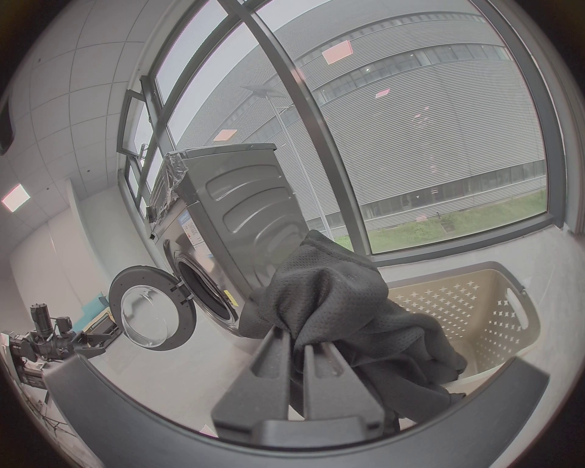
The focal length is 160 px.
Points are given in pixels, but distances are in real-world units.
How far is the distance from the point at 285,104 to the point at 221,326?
1.225 metres

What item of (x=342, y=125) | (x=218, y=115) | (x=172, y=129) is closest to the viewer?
(x=342, y=125)

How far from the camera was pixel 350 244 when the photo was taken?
96.9 centimetres

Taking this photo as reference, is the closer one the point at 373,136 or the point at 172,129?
the point at 373,136

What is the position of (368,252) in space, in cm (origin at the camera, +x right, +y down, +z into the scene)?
(44.7, 11.0, 88.3)

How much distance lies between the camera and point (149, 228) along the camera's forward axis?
496 mm

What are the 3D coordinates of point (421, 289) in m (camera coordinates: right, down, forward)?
(0.326, 0.142, 0.320)

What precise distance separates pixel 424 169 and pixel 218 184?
91.5 centimetres

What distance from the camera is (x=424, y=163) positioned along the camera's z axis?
613mm

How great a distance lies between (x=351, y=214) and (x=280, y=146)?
59.2 centimetres

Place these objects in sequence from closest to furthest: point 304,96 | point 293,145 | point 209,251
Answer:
1. point 209,251
2. point 304,96
3. point 293,145

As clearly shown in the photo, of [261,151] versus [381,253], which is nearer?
[261,151]

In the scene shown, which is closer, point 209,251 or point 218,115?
point 209,251

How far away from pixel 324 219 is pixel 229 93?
3.792 feet

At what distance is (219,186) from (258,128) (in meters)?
0.830

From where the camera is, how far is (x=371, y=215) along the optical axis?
2.855ft

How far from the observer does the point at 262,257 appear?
40.2 centimetres

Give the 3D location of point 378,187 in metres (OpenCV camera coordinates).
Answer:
(0.464, -0.253, 0.776)

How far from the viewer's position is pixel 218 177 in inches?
13.19

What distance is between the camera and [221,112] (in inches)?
38.32

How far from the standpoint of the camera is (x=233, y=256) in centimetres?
33.2

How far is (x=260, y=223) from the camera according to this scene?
0.420 meters

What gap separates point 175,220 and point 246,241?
18.0 cm
